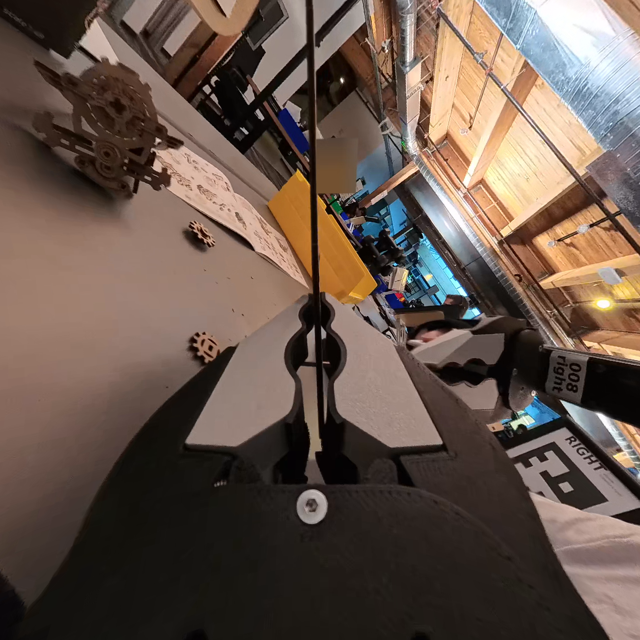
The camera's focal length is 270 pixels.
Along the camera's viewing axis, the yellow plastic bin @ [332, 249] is 0.56 meters out.
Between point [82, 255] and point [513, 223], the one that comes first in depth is point [82, 255].
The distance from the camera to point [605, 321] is 4.57 meters.
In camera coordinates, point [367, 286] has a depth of 0.74 meters.
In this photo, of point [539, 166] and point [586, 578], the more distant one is point [539, 166].
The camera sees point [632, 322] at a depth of 4.06 meters.
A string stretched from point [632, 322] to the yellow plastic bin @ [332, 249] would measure 5.87 meters.
